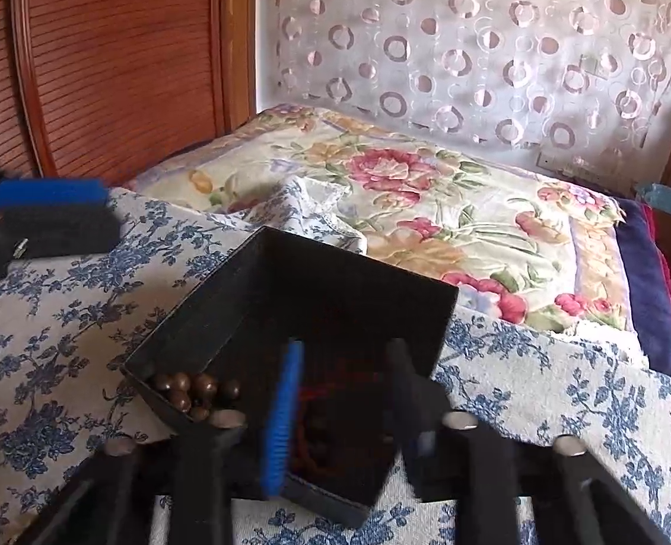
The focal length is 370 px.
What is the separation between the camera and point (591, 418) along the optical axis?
18.0 cm

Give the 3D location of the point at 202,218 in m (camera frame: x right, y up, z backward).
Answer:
(-0.128, 0.051, -0.332)

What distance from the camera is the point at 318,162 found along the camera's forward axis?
1.08m

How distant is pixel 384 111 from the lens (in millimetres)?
1902

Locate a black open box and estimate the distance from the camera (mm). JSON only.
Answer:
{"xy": [321, 299], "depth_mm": 229}

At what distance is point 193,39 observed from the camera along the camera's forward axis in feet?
3.11

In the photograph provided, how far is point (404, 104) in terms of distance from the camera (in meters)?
1.83

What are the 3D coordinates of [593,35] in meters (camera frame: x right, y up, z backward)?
(1.232, 1.125, -1.136)

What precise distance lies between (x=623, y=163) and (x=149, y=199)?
6.752 feet

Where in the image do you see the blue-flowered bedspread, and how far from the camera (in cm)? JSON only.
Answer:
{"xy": [552, 394], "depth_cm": 19.8}

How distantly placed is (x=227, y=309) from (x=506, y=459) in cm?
18.0

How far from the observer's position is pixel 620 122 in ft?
4.27

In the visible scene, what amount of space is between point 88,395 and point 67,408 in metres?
0.02

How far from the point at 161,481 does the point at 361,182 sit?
3.205ft

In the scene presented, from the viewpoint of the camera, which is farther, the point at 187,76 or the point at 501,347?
the point at 187,76

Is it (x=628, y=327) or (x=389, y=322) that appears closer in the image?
(x=389, y=322)

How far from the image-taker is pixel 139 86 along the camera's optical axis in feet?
2.80

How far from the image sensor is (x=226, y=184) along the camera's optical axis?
0.89 m

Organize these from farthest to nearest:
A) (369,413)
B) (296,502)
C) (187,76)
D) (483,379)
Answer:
(187,76) > (483,379) > (369,413) > (296,502)

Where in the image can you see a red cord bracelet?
(339, 382)
